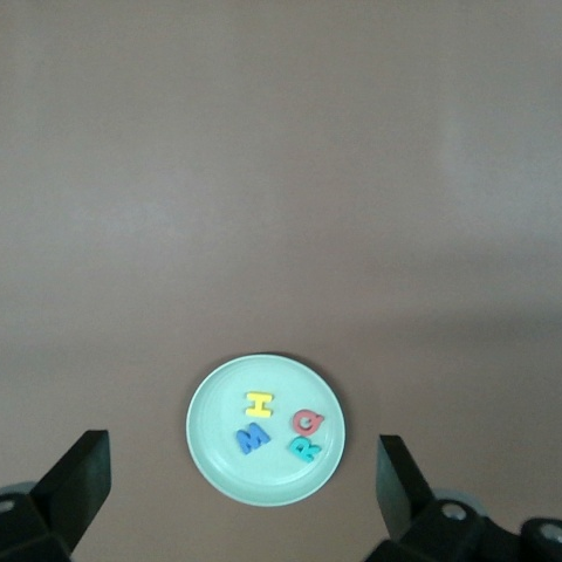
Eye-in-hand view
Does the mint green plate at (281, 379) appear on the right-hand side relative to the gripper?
Yes.
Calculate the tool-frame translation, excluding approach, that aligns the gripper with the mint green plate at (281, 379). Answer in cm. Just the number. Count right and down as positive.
[2.1, 9.3]
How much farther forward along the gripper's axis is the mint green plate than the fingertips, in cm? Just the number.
40.7
